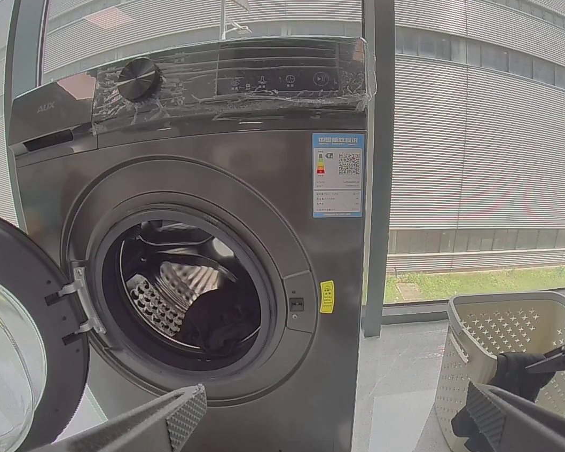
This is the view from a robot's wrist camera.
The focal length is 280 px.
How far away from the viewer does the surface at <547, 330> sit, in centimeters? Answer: 53 centimeters
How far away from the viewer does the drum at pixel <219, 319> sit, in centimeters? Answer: 54 centimeters
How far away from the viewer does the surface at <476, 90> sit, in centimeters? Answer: 83 centimeters
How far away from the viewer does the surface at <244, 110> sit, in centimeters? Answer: 34 centimeters
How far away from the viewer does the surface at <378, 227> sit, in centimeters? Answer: 89 centimeters
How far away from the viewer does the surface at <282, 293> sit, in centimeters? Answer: 41 centimeters
